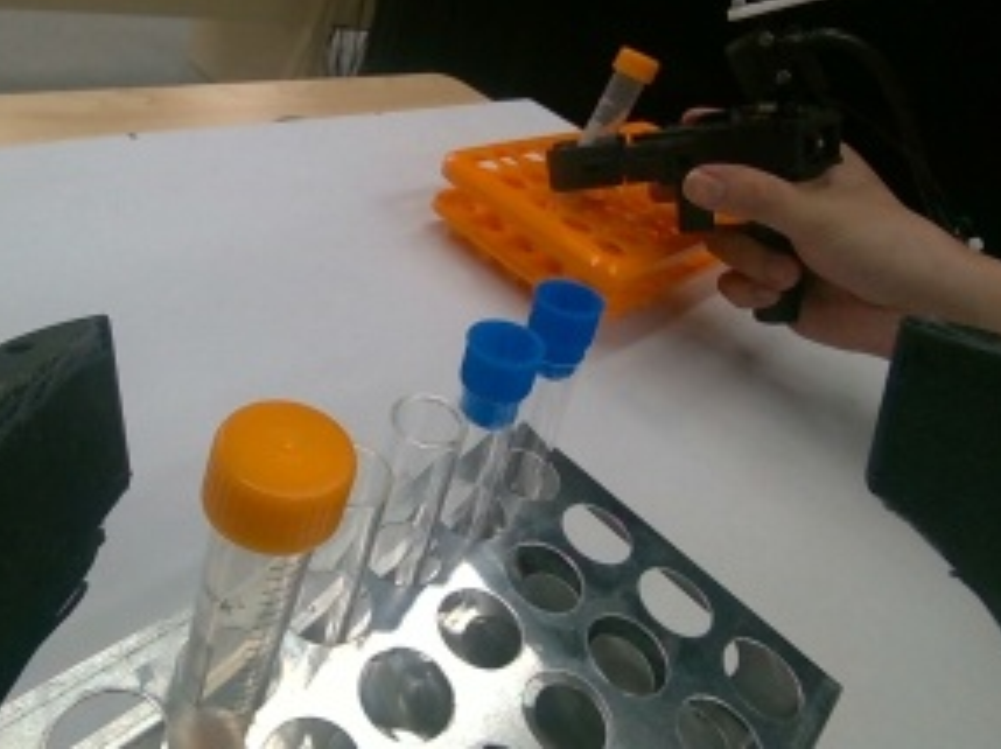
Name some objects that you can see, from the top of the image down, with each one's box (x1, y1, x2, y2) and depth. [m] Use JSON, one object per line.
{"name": "blue-capped test tube", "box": [525, 276, 606, 455], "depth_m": 0.170}
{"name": "blue-capped test tube", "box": [452, 318, 546, 539], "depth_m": 0.154}
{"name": "clear glass test tube", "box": [525, 374, 574, 455], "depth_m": 0.186}
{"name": "clear glass test tube", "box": [164, 399, 357, 732], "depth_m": 0.103}

